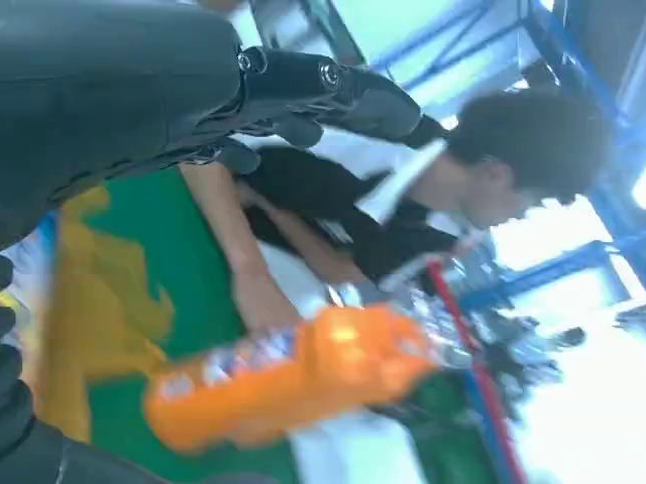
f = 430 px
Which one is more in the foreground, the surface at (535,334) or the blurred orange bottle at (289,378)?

The blurred orange bottle at (289,378).

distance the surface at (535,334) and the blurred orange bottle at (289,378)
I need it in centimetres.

Approx. 308.1 cm.

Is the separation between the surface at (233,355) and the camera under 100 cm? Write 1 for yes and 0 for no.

1

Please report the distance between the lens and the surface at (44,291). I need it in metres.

Approx. 0.380 m.

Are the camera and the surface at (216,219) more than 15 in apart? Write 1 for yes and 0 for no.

1

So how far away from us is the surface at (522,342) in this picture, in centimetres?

Approx. 302.3 cm.

